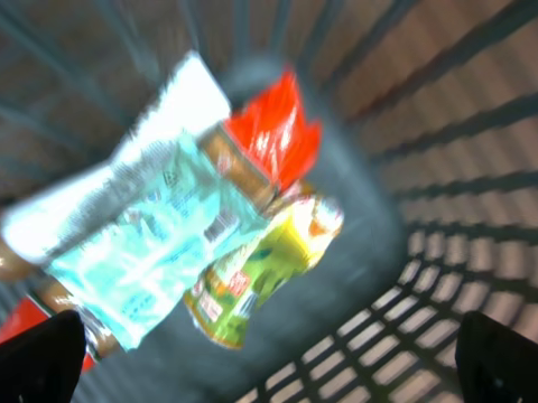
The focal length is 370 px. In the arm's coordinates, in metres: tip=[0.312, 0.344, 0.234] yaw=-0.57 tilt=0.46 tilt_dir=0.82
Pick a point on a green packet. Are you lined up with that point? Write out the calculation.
Green packet: pixel (239, 281)
Spot straight below the gripper: (242, 250)
Offset right in the picture ≈ -0.003 m
Offset up in the picture ≈ -0.022 m
Picture right, in the arm's axes = (cos(yaw), sin(yaw)) = (cos(-0.57), sin(-0.57)) = (0.842, -0.540)
Picture up, in the arm's axes = (-sin(yaw), cos(yaw)) = (0.540, 0.842)
Move = offset right * picture right + offset up * picture up = -0.003 * (0.842, -0.540) + (-0.022) * (0.540, 0.842) = (-0.014, -0.017) m
Target = tip + move = (0.312, 0.344) + (-0.014, -0.017) = (0.298, 0.327) m
Length of the move = sqrt((-0.014)^2 + (-0.017)^2) = 0.022 m
Lined up (within 0.02 m)? 0.022 >= 0.02, so no
